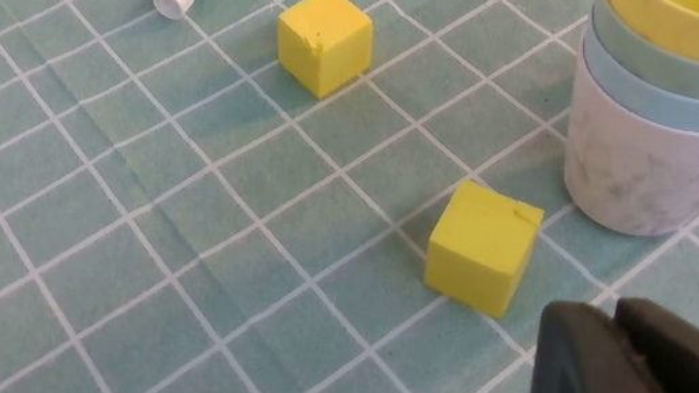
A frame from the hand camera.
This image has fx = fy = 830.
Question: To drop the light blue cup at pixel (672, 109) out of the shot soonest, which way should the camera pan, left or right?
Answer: left

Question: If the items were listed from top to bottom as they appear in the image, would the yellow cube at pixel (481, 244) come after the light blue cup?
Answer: yes

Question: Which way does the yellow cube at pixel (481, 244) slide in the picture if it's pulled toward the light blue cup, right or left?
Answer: right

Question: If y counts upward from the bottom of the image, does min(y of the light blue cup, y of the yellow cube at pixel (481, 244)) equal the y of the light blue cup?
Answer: no

